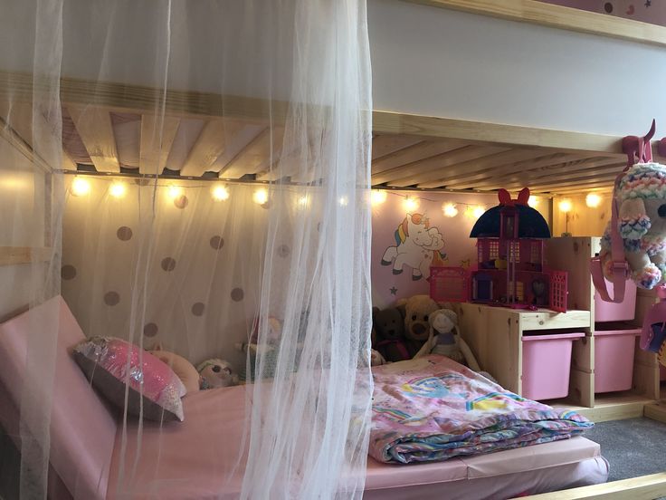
<question>Can you tell how far the pink blanket seen at 455,413 is from the camera? I need it in feet. Leave out the unit.</question>
<answer>7.3</answer>
<question>From where the camera sits, does the plush toy seen at 417,321 lie nearer than the wooden beam seen at 495,132?</question>
<answer>no</answer>
<question>Is the pink storage bin seen at 547,365 less than 5.6 ft out from the lens?</question>
<answer>no</answer>
<question>The pink toy house seen at 506,262 vs pixel 7,164: is the first one nearer the camera?</question>
<answer>no</answer>
<question>distance camera pixel 179,311
I need it in feet. Leave out the unit.</question>
<answer>5.9</answer>
<question>Please compute the straight-line distance between the pink toy house seen at 506,262 and the plush toy seen at 417,321. I need it in feet. Leave out the unit.</question>
<answer>1.4</answer>
<question>For this image, determine the depth of pixel 20,163. I need it in feet. Leave out the unit.</question>
<answer>5.1</answer>
